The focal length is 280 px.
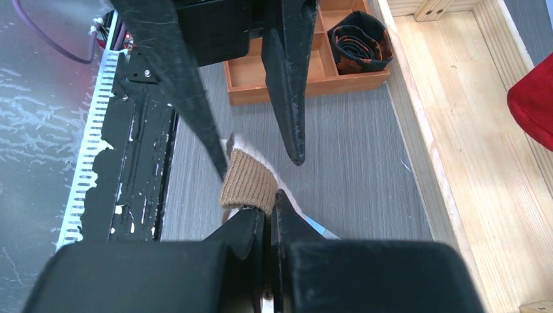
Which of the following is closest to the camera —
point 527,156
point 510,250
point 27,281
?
point 27,281

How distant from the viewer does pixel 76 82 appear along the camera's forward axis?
0.450m

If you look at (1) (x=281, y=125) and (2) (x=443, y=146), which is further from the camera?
(2) (x=443, y=146)

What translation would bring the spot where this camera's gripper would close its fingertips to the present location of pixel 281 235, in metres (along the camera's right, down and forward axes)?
(0.006, 0.005, -0.065)

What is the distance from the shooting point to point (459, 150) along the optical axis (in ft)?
1.549

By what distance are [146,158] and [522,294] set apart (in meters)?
0.601

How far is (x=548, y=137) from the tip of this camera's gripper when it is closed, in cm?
28.8

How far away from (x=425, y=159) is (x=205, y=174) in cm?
33.5

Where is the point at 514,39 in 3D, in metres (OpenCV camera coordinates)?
(0.420, -0.210, 0.486)

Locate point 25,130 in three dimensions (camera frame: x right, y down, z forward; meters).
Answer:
(-0.375, -0.045, 0.422)

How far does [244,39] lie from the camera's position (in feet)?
0.540

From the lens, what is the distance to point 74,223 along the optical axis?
1.295 ft

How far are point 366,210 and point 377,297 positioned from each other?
1.420ft

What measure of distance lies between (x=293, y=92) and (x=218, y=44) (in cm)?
5.7

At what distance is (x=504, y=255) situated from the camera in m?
0.431

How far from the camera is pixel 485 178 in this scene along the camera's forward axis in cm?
46.2

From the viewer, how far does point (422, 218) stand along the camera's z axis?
0.441 meters

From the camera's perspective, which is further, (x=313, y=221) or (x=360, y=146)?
(x=360, y=146)

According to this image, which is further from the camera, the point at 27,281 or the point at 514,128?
the point at 514,128

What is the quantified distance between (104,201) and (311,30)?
1.313 ft

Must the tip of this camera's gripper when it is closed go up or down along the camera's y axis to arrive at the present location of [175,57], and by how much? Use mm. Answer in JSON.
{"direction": "up", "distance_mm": 60}

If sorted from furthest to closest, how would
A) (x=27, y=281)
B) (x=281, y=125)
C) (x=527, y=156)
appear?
(x=527, y=156) > (x=27, y=281) > (x=281, y=125)

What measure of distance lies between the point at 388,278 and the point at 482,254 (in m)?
0.521

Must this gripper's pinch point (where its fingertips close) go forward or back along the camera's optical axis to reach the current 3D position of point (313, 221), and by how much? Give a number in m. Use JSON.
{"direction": "forward", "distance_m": 0.275}

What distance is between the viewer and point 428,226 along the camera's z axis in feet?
1.437

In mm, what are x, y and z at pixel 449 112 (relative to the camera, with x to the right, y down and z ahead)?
(309, -83, 489)

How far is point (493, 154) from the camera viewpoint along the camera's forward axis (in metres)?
0.475
